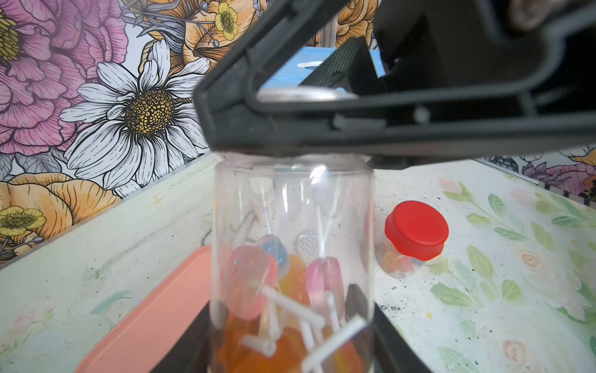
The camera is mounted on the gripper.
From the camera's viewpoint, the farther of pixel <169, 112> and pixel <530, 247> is pixel <169, 112>.
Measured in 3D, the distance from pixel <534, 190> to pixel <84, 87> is 87.9 cm.
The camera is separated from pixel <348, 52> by 10.8 cm.
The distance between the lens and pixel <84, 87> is 36.4 cm.
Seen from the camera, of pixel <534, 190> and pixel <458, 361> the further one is pixel <534, 190>.
